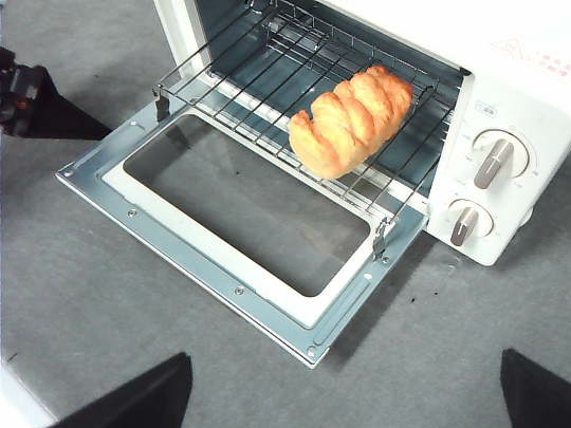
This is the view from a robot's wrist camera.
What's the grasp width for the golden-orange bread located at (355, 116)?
0.056 meters
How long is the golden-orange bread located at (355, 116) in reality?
0.108 meters
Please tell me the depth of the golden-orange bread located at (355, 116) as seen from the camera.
0.362 meters
